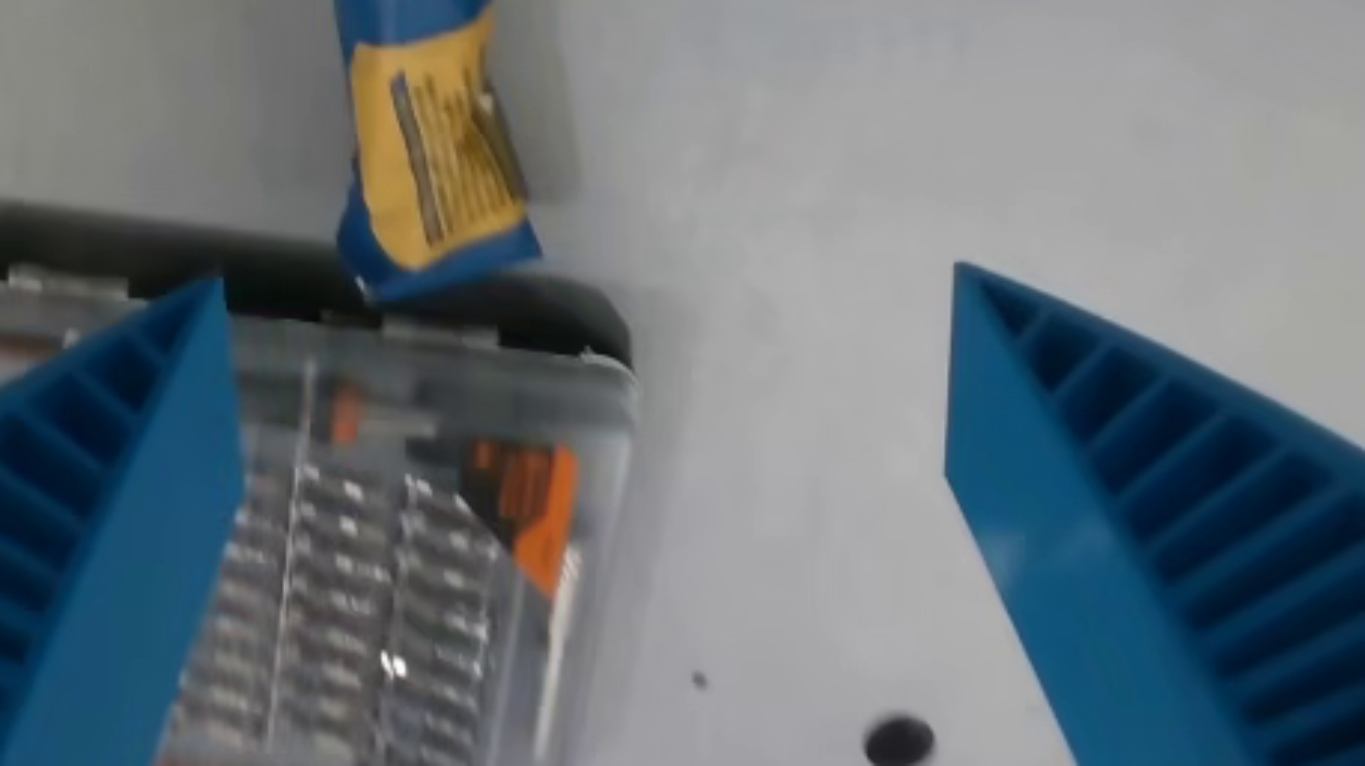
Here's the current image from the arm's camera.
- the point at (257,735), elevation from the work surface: 0.02 metres
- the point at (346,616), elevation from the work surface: 0.02 metres
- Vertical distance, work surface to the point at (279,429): 0.02 metres
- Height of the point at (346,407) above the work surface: 0.02 metres
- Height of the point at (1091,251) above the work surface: 0.00 metres
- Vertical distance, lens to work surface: 0.37 metres
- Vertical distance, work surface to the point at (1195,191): 0.00 metres
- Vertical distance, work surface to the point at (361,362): 0.02 metres
